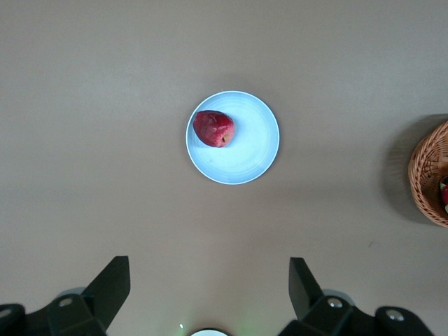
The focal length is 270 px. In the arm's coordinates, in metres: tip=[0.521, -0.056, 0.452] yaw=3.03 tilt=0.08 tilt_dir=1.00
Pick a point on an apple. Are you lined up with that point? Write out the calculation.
Apple: pixel (213, 126)
Where the gripper would land: (229, 166)
Error right in the image ≈ -0.026 m
Error up in the image ≈ 0.089 m
Image right, in the arm's axes = (cos(yaw), sin(yaw)) = (cos(3.03), sin(3.03)) = (-0.994, 0.111)
Image up, in the arm's axes = (-sin(yaw), cos(yaw)) = (-0.111, -0.994)
Move = error right · image right + error up · image up = -0.026 · (-0.994, 0.111) + 0.089 · (-0.111, -0.994) = (0.016, -0.091) m
Goal = tip + move = (0.521, -0.056) + (0.016, -0.091) = (0.537, -0.147) m
Distance to move = √(0.016² + (-0.091)²) = 0.092 m
Lined up (within 0.02 m)? 0.092 ≥ 0.02, so no
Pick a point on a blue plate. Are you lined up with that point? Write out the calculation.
Blue plate: pixel (236, 164)
Where the gripper would land: (229, 166)
Error right in the image ≈ 0.018 m
Error up in the image ≈ 0.004 m
Image right, in the arm's axes = (cos(yaw), sin(yaw)) = (cos(3.03), sin(3.03)) = (-0.994, 0.111)
Image up, in the arm's axes = (-sin(yaw), cos(yaw)) = (-0.111, -0.994)
Move = error right · image right + error up · image up = 0.018 · (-0.994, 0.111) + 0.004 · (-0.111, -0.994) = (-0.018, -0.002) m
Goal = tip + move = (0.521, -0.056) + (-0.018, -0.002) = (0.503, -0.058) m
Distance to move = √((-0.018)² + (-0.002)²) = 0.018 m
Lined up (within 0.02 m)? 0.018 < 0.02, so yes
